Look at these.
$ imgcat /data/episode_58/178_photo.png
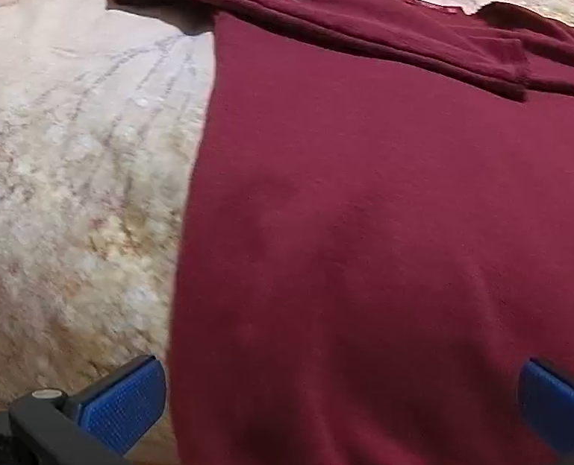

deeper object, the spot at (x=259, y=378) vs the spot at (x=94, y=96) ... spot at (x=94, y=96)
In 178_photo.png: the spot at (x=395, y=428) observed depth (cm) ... 19.6
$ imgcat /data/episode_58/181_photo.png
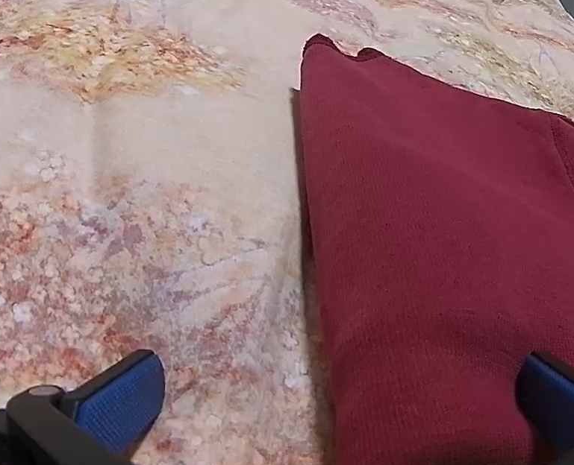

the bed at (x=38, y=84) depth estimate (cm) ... 22.4
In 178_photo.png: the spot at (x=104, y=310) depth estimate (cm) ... 21.0
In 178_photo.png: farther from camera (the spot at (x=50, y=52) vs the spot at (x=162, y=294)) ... spot at (x=50, y=52)
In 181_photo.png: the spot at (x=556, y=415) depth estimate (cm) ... 10.9
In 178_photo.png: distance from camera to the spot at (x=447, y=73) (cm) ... 34.8
